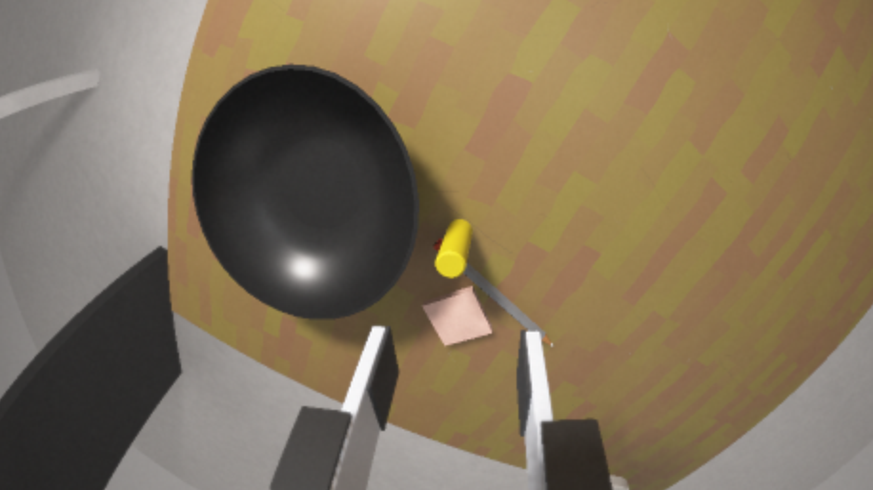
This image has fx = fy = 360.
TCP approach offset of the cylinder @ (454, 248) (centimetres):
11.1
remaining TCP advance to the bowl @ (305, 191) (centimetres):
16.5
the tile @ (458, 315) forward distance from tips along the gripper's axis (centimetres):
15.4
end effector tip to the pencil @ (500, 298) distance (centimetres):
17.5
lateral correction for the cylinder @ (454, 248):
left
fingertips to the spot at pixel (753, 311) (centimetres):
34.1
